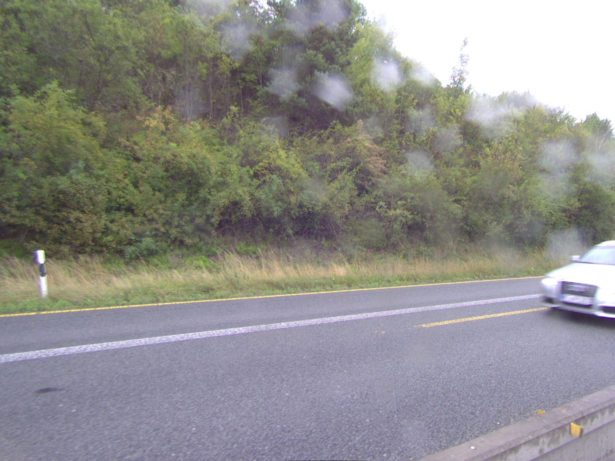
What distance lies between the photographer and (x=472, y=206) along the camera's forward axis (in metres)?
18.9

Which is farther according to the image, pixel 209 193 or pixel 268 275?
pixel 209 193

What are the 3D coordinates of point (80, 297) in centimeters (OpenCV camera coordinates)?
(-439, 126, 763)

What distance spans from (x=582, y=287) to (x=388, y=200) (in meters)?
9.22

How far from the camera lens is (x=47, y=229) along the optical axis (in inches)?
399

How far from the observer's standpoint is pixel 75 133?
10039mm

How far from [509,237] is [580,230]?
833cm

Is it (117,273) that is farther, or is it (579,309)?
(117,273)

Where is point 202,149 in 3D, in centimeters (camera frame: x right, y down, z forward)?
(-322, -241, 1191)

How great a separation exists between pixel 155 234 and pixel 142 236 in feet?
2.83

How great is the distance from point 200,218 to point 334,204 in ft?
14.9

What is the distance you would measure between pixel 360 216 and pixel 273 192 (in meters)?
4.71

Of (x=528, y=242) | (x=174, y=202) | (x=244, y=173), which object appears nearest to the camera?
(x=174, y=202)

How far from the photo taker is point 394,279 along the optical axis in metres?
11.3

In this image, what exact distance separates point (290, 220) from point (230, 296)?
21.8 feet

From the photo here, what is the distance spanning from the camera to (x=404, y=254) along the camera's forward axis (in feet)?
51.2

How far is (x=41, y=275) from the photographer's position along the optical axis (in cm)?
776

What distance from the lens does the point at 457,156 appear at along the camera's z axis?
2128 centimetres

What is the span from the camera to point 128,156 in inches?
487

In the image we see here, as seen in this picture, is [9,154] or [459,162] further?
[459,162]

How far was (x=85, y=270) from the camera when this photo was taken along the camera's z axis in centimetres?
983

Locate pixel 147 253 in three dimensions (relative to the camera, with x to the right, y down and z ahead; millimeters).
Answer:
(-4575, 635, 11166)

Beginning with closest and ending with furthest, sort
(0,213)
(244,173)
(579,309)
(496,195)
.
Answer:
(579,309) → (0,213) → (244,173) → (496,195)
